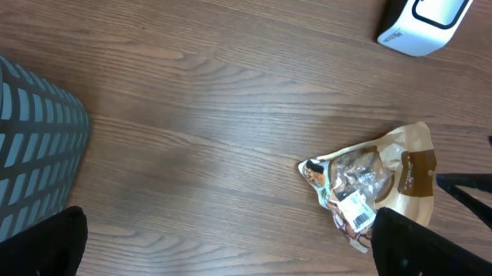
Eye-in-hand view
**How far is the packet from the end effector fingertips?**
Something like 393mm.

